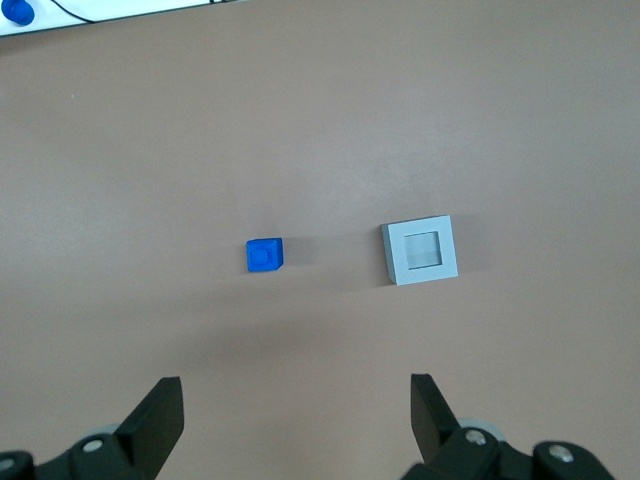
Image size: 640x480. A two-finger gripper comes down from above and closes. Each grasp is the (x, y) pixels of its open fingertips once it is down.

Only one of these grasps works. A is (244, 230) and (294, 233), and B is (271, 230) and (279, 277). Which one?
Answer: B

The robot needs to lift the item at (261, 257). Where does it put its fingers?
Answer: [[243, 255], [286, 253]]

